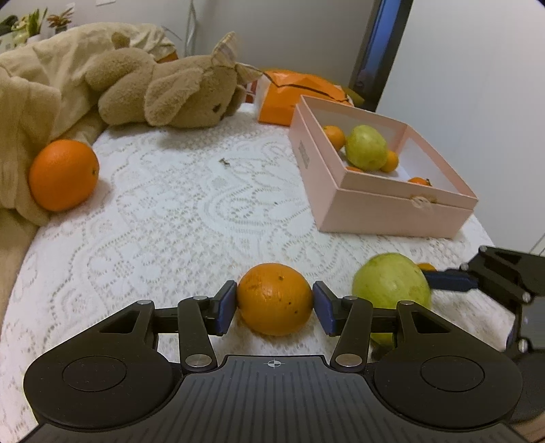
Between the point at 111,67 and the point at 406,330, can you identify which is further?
the point at 111,67

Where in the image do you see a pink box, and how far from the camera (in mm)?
(392,208), 217 mm

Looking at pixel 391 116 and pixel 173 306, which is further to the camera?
pixel 391 116

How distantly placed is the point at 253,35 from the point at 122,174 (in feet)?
5.689

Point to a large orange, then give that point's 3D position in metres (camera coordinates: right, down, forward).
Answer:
[64, 175], at (-0.181, -0.043, 0.163)

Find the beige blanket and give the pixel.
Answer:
[31, 92]

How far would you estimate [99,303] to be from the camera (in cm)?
14.1

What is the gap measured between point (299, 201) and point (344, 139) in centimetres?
13.2

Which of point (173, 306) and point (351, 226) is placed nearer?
point (173, 306)

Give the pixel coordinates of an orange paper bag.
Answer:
[290, 90]

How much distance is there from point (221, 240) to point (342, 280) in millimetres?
103

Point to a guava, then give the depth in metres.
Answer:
(367, 148), 0.300 metres

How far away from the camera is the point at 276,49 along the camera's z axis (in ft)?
5.002

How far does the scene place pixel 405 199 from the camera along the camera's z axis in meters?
0.211

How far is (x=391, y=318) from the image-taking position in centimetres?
8.7

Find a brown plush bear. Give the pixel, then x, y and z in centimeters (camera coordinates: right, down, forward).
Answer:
(177, 95), at (-10.8, -14.6, 24.8)

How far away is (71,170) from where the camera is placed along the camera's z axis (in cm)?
16.7

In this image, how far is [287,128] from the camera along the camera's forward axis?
1.256ft

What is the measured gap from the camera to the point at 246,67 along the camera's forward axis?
31.4cm

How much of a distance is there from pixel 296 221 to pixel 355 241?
0.060m

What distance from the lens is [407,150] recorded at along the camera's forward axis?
1.199ft

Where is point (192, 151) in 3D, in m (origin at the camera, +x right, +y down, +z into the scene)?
(-0.098, -0.089, 0.290)

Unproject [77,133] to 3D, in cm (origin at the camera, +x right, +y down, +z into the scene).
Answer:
(-26.1, -12.1, 24.8)
